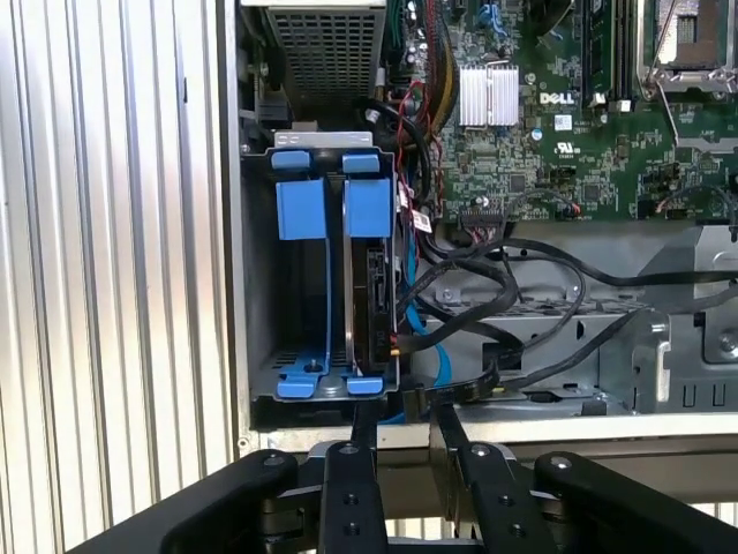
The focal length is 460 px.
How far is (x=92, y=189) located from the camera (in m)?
0.35

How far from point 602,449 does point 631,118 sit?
0.26m

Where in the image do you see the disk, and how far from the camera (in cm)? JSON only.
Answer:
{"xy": [379, 302], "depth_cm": 21.7}

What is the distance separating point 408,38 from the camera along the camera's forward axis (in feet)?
1.10

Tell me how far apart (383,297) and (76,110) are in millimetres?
300

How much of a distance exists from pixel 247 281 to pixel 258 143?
0.07 metres

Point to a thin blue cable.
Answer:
[443,366]

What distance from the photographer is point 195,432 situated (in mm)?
369

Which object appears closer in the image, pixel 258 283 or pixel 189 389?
pixel 258 283

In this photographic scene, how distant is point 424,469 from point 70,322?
0.31m

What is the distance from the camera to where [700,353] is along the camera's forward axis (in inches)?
10.94

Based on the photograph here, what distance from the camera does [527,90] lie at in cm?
34.2

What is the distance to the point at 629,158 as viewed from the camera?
13.81 inches

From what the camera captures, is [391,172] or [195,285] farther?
[195,285]

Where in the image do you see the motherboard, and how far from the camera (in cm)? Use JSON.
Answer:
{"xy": [519, 128], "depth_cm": 34.4}

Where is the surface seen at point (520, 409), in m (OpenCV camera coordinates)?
(0.083, 0.068, 0.247)

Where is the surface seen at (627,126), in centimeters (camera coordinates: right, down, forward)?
(20.0, -12.1, 34.8)

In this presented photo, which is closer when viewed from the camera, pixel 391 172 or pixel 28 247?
pixel 391 172

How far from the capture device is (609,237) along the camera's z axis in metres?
0.36

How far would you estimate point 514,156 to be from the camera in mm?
345
